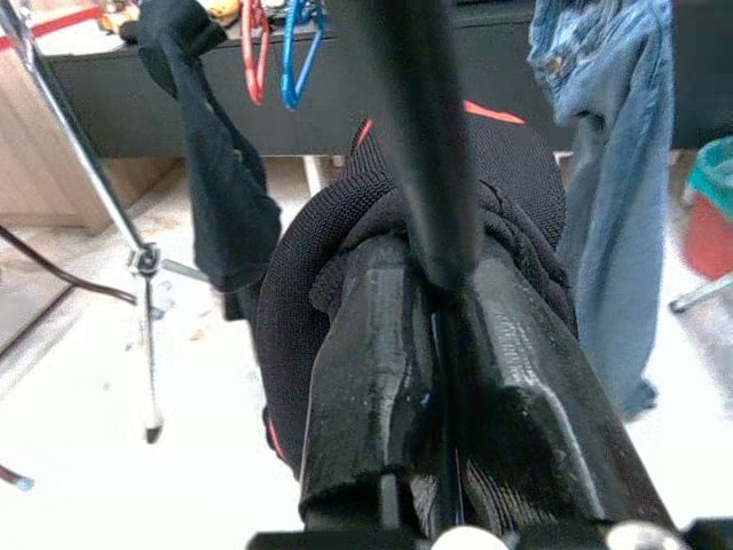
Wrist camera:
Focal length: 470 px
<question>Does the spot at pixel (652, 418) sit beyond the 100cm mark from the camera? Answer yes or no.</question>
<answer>No</answer>
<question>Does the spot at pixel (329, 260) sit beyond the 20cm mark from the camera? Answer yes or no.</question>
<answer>No</answer>
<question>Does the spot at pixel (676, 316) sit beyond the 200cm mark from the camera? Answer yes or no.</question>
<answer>No</answer>
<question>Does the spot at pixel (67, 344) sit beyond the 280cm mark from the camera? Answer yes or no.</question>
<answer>No</answer>
